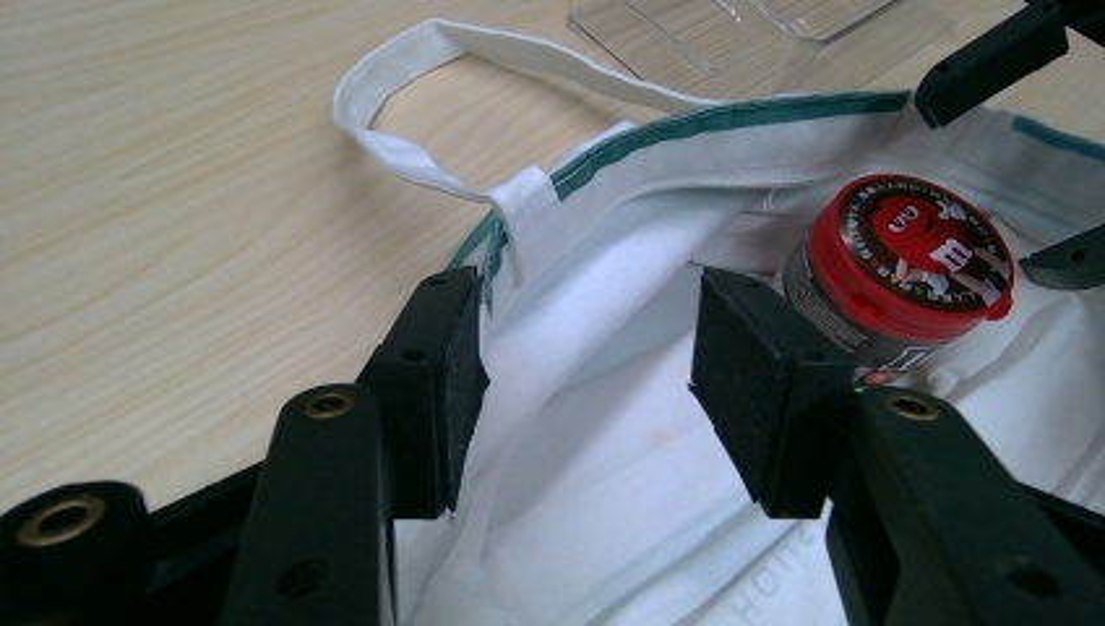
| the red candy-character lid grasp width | 62 mm |
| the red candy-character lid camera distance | 190 mm |
